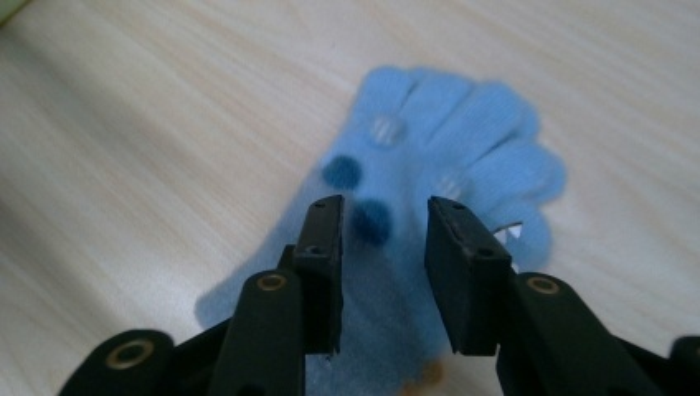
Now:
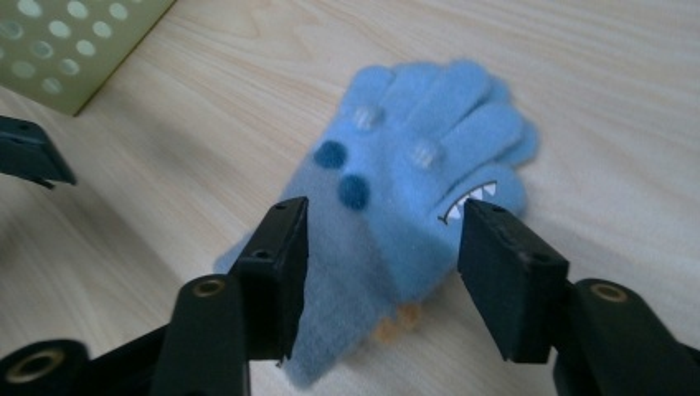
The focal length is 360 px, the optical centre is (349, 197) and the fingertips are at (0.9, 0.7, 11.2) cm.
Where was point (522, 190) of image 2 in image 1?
[548, 233]
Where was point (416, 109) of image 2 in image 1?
[445, 130]
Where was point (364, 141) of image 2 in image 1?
[383, 157]
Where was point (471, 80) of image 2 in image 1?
[505, 108]
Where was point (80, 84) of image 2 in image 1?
out of view
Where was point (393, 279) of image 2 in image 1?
[418, 333]
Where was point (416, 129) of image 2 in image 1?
[443, 153]
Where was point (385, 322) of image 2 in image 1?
[408, 386]
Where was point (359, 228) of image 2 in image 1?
[380, 266]
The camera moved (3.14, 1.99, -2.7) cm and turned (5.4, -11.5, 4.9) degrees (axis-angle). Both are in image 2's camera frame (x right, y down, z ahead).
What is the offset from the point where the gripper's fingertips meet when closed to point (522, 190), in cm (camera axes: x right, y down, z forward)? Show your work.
Same point in image 1: (548, 233)
Lens distortion: small
Without the rotation = (548, 233) rotated by (-5.4, 11.5, -4.9) degrees = (664, 252)
Shift in x = 664 - 522 = 142 px
Pixels from centre = 664 - 349 = 315 px
Depth = (focal length · move right - pixels from centre · move ahead) / shift = (360 · 3.14 - 315 · (-2.7)) / 142 = (1130.4 - (-850.5)) / 142 = 1980.9 / 142 = 14.0 cm
Right of the camera = (x - centre x) · depth / focal length = (522 - 349) · 14.0 / 360 = 6.7 cm
Down from the camera = (y - centre y) · depth / focal length = (190 - 197) · 14.0 / 360 = -0.3 cm
Offset = (right, down, depth) - fingertips = (6.7, -0.3, 14.0) - (0.9, 0.7, 11.2) = (5.8, -1.0, 2.8) cm
Between the fingers? no
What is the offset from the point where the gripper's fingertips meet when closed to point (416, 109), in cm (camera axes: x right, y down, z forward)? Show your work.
Same point in image 1: (445, 130)
Lens distortion: small
Without the rotation = (445, 130) rotated by (-5.4, 11.5, -4.9) degrees = (521, 149)
Shift in x = 521 - 416 = 105 px
Pixels from centre = 521 - 349 = 172 px
Depth = (focal length · move right - pixels from centre · move ahead) / shift = (360 · 3.14 - 172 · (-2.7)) / 105 = (1130.4 - (-464.4)) / 105 = 1594.8 / 105 = 15.2 cm
Right of the camera = (x - centre x) · depth / focal length = (416 - 349) · 15.2 / 360 = 2.8 cm
Down from the camera = (y - centre y) · depth / focal length = (109 - 197) · 15.2 / 360 = -3.7 cm
Offset = (right, down, depth) - fingertips = (2.8, -3.7, 15.2) - (0.9, 0.7, 11.2) = (1.9, -4.4, 4.0) cm
Between the fingers? no
